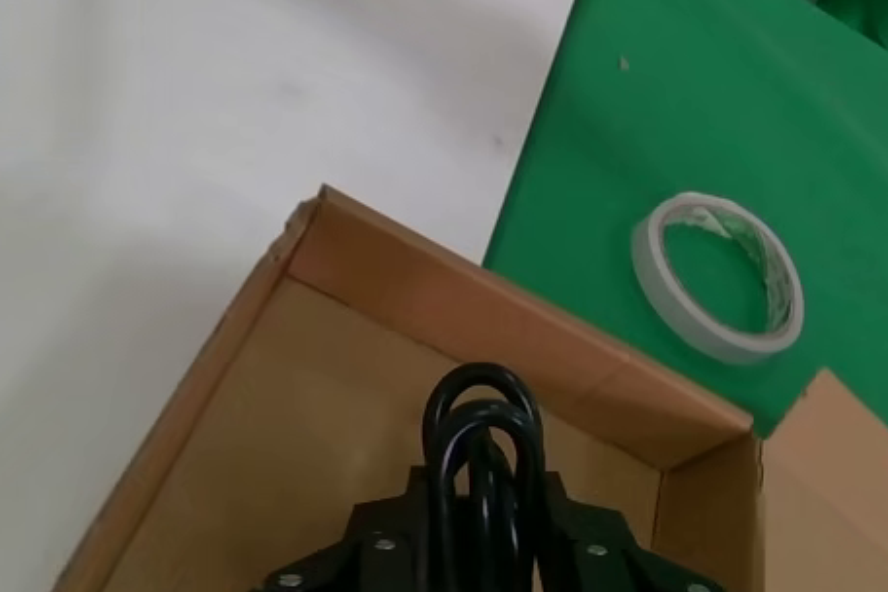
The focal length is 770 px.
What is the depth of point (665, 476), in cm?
30.8
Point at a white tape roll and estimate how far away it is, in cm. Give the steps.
Location: (717, 215)
Edge pixels: (655, 212), (788, 345)
Size in the image = √((788 − 655)² + (345 − 212)²) = 188 px
True size ≈ 9.0 cm
Depth = focal length × true size ÷ size in the image = 770 × 9.0 ÷ 188 = 36.9 cm
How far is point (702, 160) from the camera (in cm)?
44.3
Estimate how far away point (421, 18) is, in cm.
40.9
